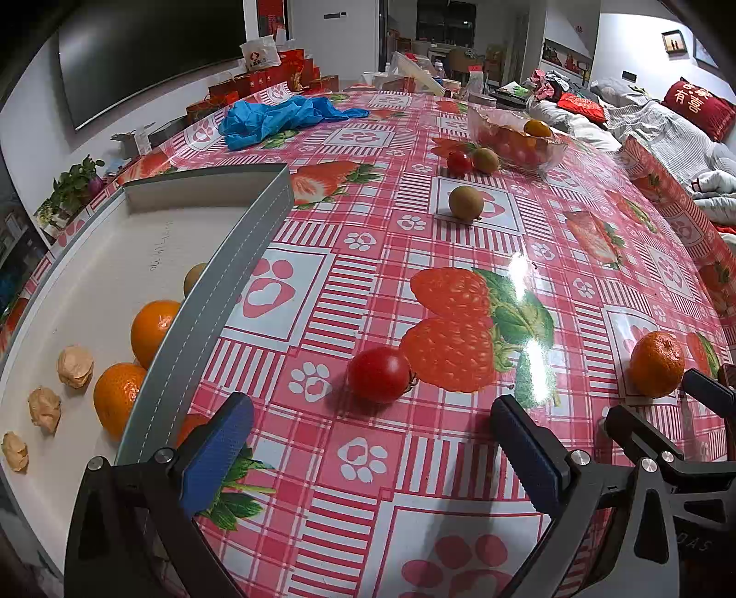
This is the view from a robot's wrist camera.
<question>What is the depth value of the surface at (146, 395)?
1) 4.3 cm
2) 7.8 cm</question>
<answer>2)</answer>
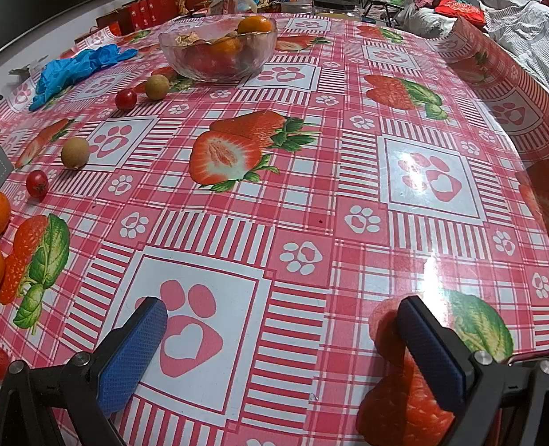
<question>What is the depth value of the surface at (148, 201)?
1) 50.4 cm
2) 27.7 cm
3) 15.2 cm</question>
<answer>3)</answer>
